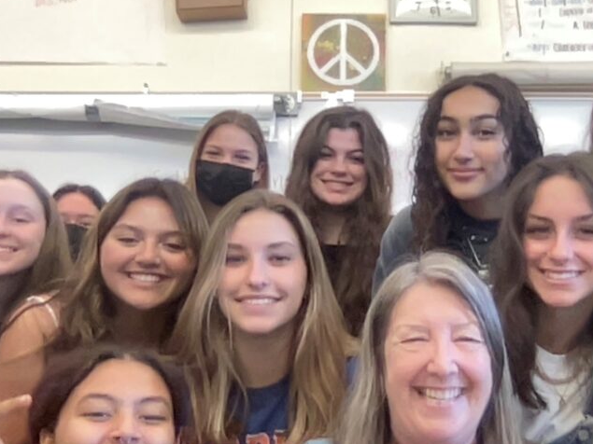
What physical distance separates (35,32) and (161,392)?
2.30m

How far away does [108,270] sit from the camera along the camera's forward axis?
6.56 feet

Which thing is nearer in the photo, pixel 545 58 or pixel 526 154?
pixel 526 154

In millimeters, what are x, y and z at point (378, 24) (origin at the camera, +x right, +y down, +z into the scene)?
(310, -747, 3486)

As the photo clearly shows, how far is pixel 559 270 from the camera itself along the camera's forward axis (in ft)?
5.47

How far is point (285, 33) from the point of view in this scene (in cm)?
352

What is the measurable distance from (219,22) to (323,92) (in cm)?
51

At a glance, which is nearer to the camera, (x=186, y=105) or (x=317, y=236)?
(x=317, y=236)

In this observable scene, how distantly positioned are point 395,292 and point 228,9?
212cm

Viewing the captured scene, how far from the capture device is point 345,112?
2546mm

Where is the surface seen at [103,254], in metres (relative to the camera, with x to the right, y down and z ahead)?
(-0.41, 0.07, 2.01)

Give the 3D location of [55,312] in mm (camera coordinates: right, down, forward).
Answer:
(-488, 183, 1942)

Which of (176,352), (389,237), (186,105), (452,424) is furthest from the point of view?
(186,105)

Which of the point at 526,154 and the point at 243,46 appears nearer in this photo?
the point at 526,154

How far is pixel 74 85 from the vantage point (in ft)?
11.6

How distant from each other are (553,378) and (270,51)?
211cm

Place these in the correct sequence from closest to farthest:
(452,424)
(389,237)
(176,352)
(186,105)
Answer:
(452,424)
(176,352)
(389,237)
(186,105)

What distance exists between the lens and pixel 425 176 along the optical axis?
2261mm

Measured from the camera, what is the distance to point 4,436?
1.73 metres

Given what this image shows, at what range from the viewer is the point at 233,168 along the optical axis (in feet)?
8.10

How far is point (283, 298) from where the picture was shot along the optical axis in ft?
6.01

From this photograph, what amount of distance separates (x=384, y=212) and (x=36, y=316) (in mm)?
946

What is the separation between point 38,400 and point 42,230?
561 millimetres
